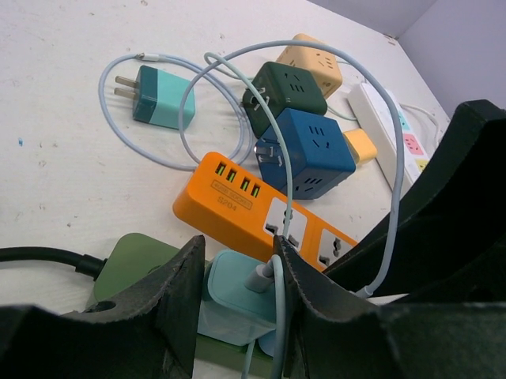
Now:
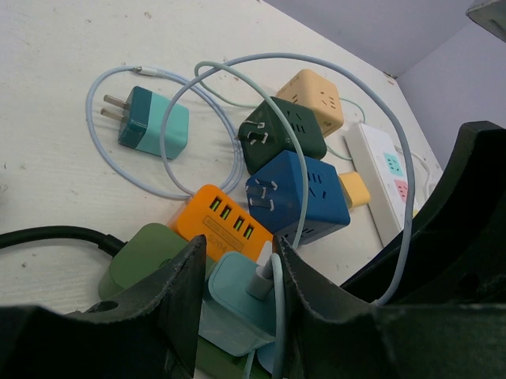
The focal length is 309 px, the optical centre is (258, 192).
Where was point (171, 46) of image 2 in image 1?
[170, 29]
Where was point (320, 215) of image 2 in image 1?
[326, 163]
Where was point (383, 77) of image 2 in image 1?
[383, 39]
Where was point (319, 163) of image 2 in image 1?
[321, 118]
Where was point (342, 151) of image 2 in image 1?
[346, 113]
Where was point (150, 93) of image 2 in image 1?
[156, 70]
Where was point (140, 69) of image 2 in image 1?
[143, 55]
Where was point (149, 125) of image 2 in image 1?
[159, 99]
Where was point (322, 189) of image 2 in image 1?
[325, 140]
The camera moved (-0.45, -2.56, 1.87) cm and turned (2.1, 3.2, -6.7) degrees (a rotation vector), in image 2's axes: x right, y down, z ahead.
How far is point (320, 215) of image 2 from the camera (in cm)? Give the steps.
Same point in image 1: (326, 163)
Lens distortion: small
Corrected for the turn = (326, 163) rotated by (-2.1, -3.2, 6.7) degrees = (310, 182)
Parallax in y = 182 - 215 = -33 px
Pixels from centre = 182 - 192 = -10 px
Depth = (focal length * move down - pixels from centre * move ahead) / parallax = (309 * (-2.56) - (-10) * 1.87) / (-33) = (-791.04 - (-18.7)) / (-33) = -772.34 / (-33) = 23.4 cm
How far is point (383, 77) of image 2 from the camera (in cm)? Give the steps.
Same point in image 1: (383, 39)
Lens distortion: small
Corrected for the turn = (383, 39) rotated by (-2.1, -3.2, 6.7) degrees = (377, 70)
Parallax in y = 70 - 77 = -7 px, too small to triangulate
Depth ~ 69.8 cm
